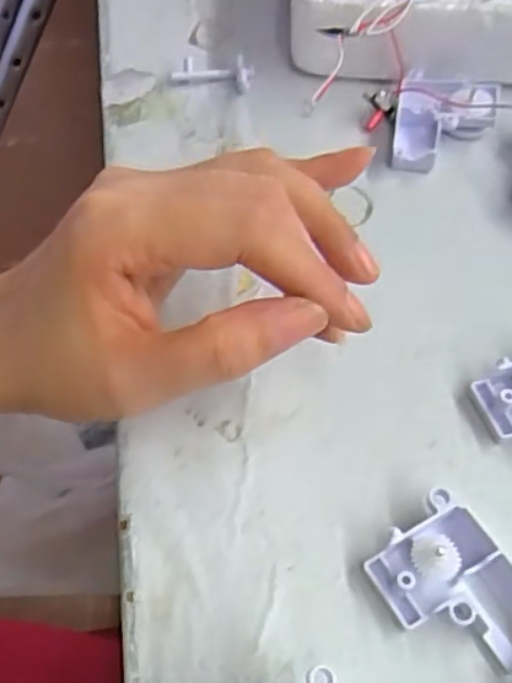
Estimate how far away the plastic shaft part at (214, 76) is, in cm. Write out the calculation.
Edges: (171, 73), (250, 84)
Real size ≈ 3.7 cm
Apparent size = √((250 - 171)² + (84 - 73)²) = 80 px
Focal length ≈ 730 px
Distance from the camera = focal length · real size / apparent size = 730 · 3.7 / 80 = 33.8 cm
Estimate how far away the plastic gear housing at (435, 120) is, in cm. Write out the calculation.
Edges: (394, 120), (495, 120)
Real size ≈ 4.3 cm
Apparent size = 495 - 394 = 101 px
Distance from the camera = focal length · real size / apparent size = 730 · 4.3 / 101 = 31.1 cm
